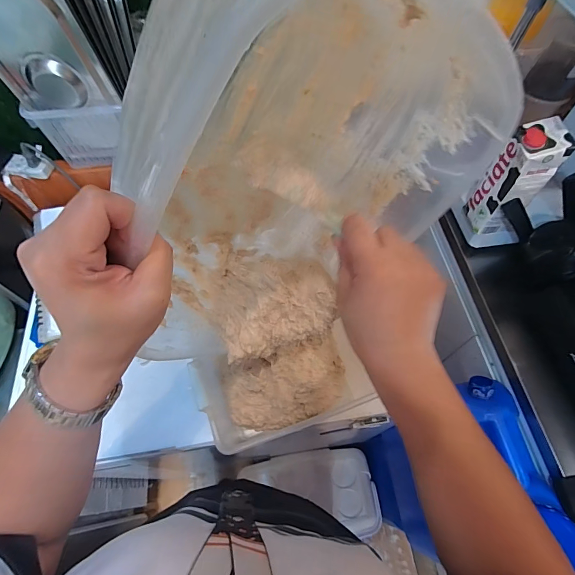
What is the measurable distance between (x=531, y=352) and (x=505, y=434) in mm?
206

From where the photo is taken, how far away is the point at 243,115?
0.33 metres

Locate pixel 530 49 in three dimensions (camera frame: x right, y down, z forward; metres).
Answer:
(0.433, -0.422, 0.619)

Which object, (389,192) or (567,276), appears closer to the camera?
(389,192)

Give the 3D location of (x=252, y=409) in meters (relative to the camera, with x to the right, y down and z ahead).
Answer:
(-0.055, 0.189, 0.515)

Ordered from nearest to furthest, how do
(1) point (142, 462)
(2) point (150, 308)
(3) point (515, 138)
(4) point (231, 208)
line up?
1. (2) point (150, 308)
2. (4) point (231, 208)
3. (3) point (515, 138)
4. (1) point (142, 462)

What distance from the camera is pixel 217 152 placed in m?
0.34

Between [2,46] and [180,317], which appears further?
[2,46]

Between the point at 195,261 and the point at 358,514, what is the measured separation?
86.0 centimetres

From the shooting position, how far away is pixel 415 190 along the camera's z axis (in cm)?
33.6

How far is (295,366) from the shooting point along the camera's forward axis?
51.6 centimetres

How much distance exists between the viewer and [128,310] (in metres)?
0.20

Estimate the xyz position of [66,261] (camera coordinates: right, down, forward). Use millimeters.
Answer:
(-111, -13, 174)

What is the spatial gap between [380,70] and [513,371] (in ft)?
1.91

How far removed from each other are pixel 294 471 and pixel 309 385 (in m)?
0.59

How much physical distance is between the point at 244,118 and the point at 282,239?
177 mm

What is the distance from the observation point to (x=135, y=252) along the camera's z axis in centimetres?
20.4

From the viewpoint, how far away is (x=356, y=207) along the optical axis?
1.288 ft

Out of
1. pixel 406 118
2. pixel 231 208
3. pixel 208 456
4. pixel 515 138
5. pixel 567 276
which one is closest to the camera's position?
pixel 406 118

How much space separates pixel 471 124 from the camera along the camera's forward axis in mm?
277

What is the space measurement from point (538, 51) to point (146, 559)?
35.15 inches

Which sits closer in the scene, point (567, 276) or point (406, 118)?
point (406, 118)

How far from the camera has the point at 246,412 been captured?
20.26 inches
